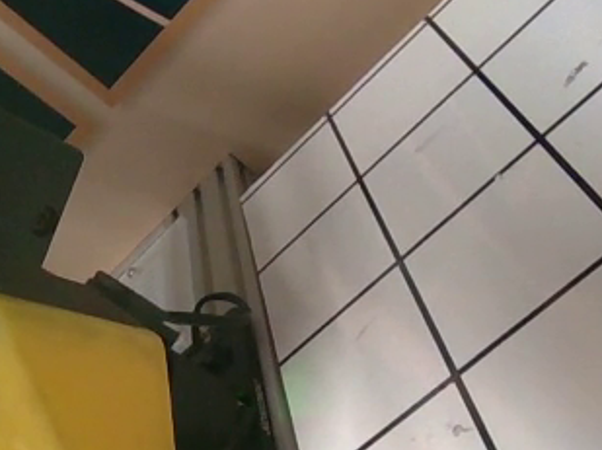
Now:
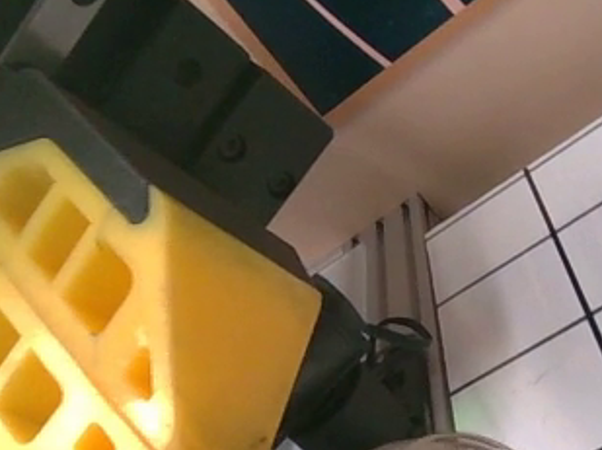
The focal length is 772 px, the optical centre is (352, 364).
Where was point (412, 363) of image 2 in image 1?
[237, 338]
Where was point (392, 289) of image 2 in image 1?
[215, 261]
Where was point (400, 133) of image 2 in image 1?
[195, 94]
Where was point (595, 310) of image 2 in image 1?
[404, 255]
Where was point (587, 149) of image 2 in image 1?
[382, 84]
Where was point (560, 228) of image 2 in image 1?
[364, 173]
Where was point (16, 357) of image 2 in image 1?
moved
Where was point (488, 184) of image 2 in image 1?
[296, 132]
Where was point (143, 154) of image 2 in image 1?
moved
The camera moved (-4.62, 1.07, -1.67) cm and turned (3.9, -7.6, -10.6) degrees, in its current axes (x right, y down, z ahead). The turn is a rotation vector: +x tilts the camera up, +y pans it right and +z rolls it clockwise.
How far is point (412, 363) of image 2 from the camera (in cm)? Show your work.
Same point in image 1: (237, 338)
Lens distortion: small
With the camera's turn undone = (237, 338) rotated by (-3.9, 7.6, 10.6) degrees = (342, 379)
Disparity in x = 342 - 412 = -70 px
Pixels from centre = 342 - 352 = -10 px
Depth = (focal length * move right - pixels from centre * move ahead) / disparity = (772 * (-4.62) - (-10) * (-1.67)) / (-70) = (-3566.64 - 16.7) / (-70) = -3583.34 / (-70) = 51.2 cm
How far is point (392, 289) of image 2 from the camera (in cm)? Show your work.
Same point in image 1: (215, 261)
Lens distortion: small
With the camera's turn undone = (215, 261) rotated by (-3.9, 7.6, 10.6) degrees = (335, 301)
Disparity in x = 335 - 392 = -57 px
Pixels from centre = 335 - 352 = -17 px
Depth = (focal length * move right - pixels from centre * move ahead) / disparity = (772 * (-4.62) - (-17) * (-1.67)) / (-57) = (-3566.64 - 28.39) / (-57) = -3595.03 / (-57) = 63.1 cm
